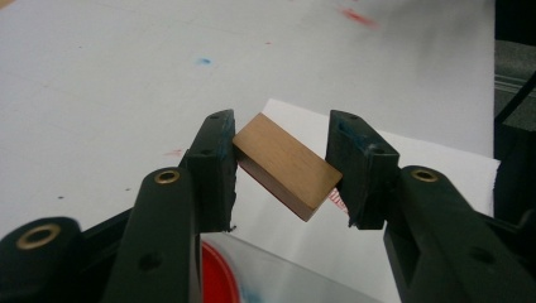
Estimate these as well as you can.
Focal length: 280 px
0.8 cm wide hole, the wooden block located at x=292, y=173 pass or not
Answer yes or no.

no

So how far away from us is the wooden block located at x=292, y=173 in this picture in centimetres?

8.6 cm

How long is the wooden block located at x=292, y=173 in actual size in centimetres?

3.5 cm

